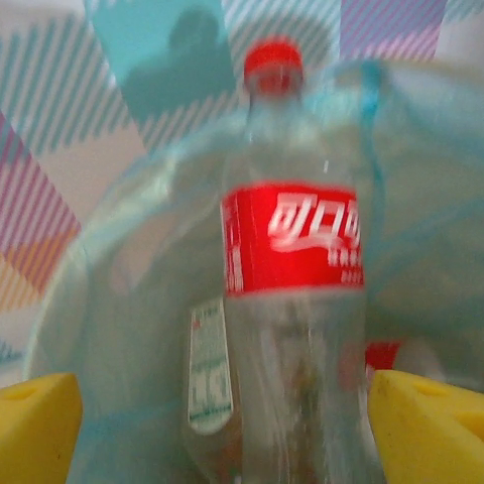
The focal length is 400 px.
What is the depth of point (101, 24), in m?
0.26
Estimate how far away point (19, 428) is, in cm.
6.7
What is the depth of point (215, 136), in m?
0.22
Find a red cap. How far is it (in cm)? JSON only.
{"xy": [276, 50], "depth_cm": 19.7}
